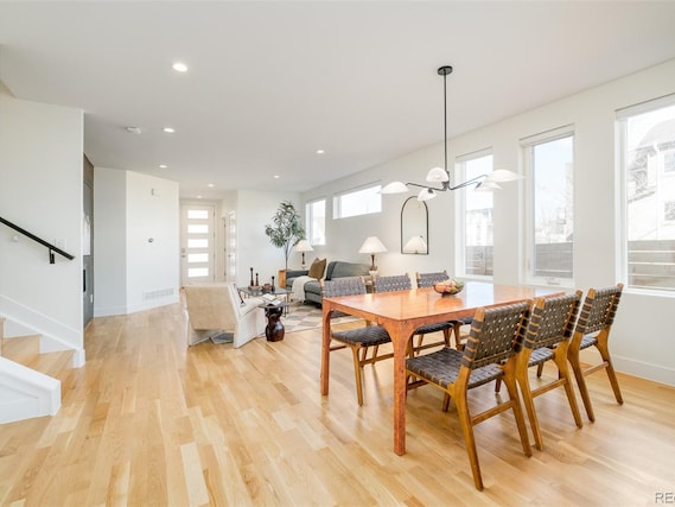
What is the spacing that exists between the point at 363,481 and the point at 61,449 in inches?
68.8

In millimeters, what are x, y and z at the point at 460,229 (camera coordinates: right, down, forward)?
(1673, -324, 4381)

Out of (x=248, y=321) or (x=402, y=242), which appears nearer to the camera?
(x=248, y=321)

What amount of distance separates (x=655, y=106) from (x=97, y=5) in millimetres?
4121

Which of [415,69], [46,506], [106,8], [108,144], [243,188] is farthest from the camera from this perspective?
[243,188]

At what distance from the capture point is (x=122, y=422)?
2253mm

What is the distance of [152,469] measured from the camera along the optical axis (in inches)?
69.3

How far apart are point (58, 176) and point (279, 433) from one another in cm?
323

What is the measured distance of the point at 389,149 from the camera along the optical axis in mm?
4895

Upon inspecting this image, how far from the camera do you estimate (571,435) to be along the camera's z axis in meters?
1.95

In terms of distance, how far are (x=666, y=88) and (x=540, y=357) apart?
2.47m

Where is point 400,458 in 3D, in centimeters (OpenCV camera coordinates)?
(35, 112, 178)

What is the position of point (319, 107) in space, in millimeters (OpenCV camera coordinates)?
(-179, -1511, 3412)

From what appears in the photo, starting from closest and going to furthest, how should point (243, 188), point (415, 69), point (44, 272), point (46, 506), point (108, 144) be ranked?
point (46, 506) → point (415, 69) → point (44, 272) → point (108, 144) → point (243, 188)

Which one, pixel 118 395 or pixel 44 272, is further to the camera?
pixel 44 272

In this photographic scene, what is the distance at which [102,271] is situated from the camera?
5.77 m

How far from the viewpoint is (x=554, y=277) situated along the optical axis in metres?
3.43

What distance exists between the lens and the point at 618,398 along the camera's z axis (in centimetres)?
230

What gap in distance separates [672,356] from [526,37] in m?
2.75

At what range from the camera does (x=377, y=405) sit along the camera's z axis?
2.41 metres

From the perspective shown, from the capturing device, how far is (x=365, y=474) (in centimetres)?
167

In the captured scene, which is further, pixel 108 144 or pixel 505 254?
pixel 108 144

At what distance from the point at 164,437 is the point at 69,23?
2.67 metres
